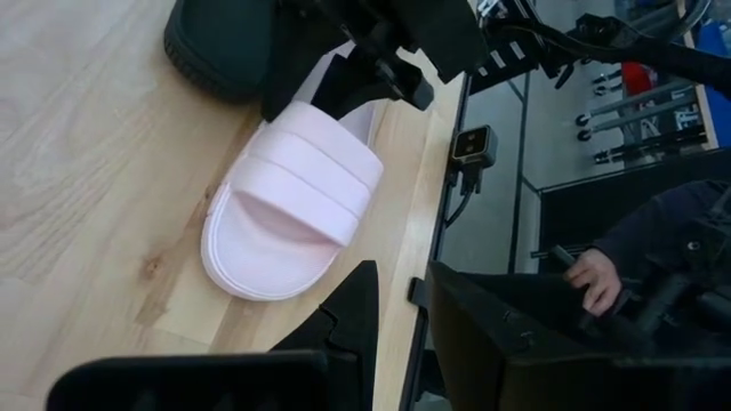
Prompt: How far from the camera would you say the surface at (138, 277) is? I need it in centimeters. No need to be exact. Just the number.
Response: 21

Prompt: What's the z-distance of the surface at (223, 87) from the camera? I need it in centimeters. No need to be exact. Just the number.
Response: 25

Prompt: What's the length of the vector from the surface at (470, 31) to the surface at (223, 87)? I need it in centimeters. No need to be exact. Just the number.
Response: 16

